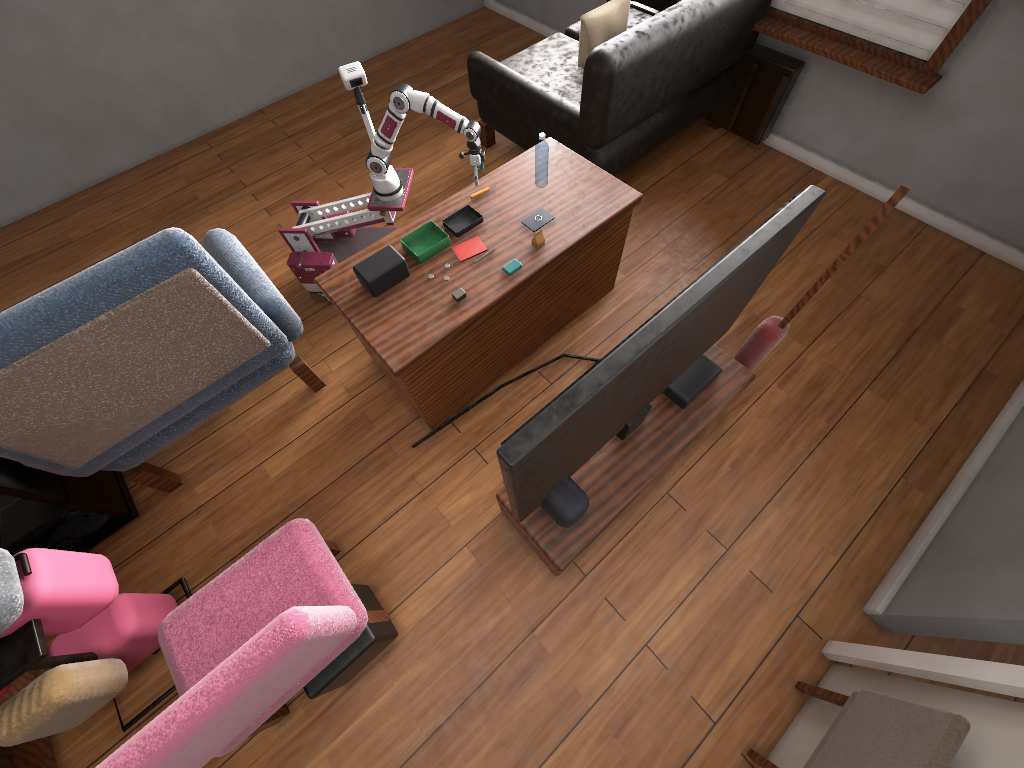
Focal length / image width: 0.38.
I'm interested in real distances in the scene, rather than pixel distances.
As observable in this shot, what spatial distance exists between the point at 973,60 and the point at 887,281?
4.240ft

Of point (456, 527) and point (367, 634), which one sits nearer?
point (367, 634)

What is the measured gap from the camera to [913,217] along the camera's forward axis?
10.246 ft

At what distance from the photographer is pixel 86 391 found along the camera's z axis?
5.385 ft

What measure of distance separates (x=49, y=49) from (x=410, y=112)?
2.670 meters

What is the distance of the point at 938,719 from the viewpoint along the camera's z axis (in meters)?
1.174

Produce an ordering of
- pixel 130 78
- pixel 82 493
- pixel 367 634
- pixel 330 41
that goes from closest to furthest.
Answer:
pixel 367 634
pixel 82 493
pixel 130 78
pixel 330 41

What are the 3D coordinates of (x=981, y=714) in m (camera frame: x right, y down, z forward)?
(1.376, 0.969, 1.219)

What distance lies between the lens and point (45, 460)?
173.3 centimetres

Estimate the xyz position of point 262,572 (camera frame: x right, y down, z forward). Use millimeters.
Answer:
(-1044, 789, 1740)

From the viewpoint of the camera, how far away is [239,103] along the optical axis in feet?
13.466

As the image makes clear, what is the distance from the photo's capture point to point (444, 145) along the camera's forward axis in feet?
12.509

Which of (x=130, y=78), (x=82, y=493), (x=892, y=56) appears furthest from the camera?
(x=130, y=78)

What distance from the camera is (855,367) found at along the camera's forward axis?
2573mm

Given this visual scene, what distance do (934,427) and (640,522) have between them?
1.803 m

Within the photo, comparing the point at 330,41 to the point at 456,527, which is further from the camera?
the point at 330,41

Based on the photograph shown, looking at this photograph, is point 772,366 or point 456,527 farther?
point 772,366

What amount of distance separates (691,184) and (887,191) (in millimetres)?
1410

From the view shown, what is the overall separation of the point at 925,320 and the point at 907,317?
0.105 metres

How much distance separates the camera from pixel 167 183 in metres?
3.754

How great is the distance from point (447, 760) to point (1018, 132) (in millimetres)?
4649

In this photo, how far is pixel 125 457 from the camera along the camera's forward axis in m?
2.043

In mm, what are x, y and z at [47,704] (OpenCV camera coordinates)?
(-1691, 1167, 1513)
